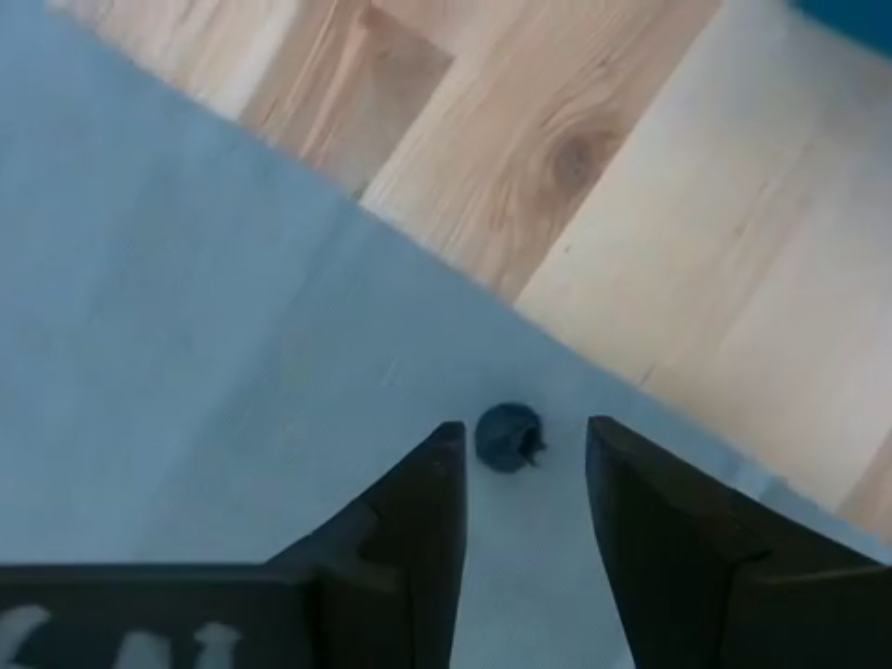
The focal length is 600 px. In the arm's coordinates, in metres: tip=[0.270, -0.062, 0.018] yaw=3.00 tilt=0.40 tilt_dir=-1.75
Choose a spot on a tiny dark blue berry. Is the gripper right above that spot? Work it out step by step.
Tiny dark blue berry: pixel (511, 441)
Where the gripper would land: (510, 430)
Offset right in the picture ~ 0.000 m
Offset up in the picture ~ -0.002 m
Picture right, in the arm's axes = (cos(yaw), sin(yaw)) = (cos(3.00), sin(3.00)) = (-0.990, 0.141)
Picture up, in the arm's axes = (-sin(yaw), cos(yaw)) = (-0.141, -0.990)
Move = offset right * picture right + offset up * picture up = 0.000 * (-0.990, 0.141) + (-0.002) * (-0.141, -0.990) = (0.000, 0.002) m
Goal = tip + move = (0.270, -0.062) + (0.000, 0.002) = (0.270, -0.060) m
Length of the move = sqrt(0.000**2 + 0.002**2) = 0.002 m
Lined up (within 0.02 m)? 0.002 < 0.02, so yes
